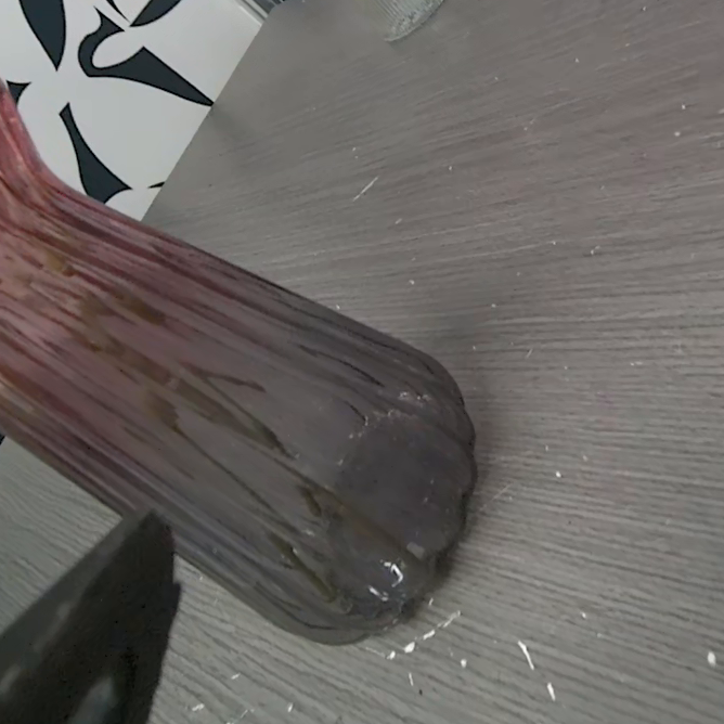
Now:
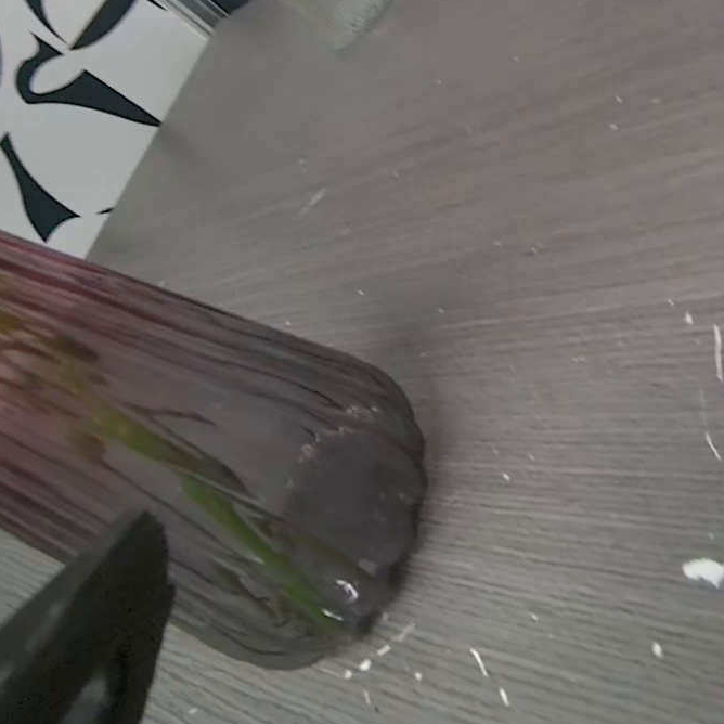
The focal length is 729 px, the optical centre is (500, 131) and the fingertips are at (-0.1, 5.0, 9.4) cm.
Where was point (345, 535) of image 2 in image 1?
[393, 518]
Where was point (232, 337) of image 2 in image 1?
[295, 316]
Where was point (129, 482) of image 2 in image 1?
[194, 446]
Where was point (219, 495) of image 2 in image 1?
[276, 466]
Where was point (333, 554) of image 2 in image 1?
[381, 535]
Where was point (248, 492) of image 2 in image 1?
[303, 466]
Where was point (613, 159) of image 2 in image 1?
[676, 167]
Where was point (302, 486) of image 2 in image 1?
[352, 465]
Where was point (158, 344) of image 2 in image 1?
[227, 316]
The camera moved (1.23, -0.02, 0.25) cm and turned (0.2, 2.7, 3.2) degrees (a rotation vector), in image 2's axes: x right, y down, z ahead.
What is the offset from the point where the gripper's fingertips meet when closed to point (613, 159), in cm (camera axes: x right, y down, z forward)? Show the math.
Same point in image 1: (676, 167)
Lens distortion: small
Without the rotation = (676, 167) rotated by (-0.2, -2.7, -3.2) degrees = (642, 160)
Shift in x = 642 - 613 = 29 px
Pixels from centre = 642 - 500 = 142 px
Depth = (focal length * move right - pixels from centre * move ahead) / shift = (729 * 1.23 - 142 * 0.25) / 29 = (896.67 - 35.5) / 29 = 861.17 / 29 = 29.7 cm
Right of the camera = (x - centre x) * depth / focal length = (613 - 500) * 29.7 / 729 = 4.6 cm
Down from the camera = (y - centre y) * depth / focal length = (159 - 131) * 29.7 / 729 = 1.1 cm
From the fingertips = (right, down, depth) - fingertips = (4.6, 1.1, 29.7) - (-0.1, 5.0, 9.4) = (4.7, -3.9, 20.3) cm
Is that point where the fingertips would close? no
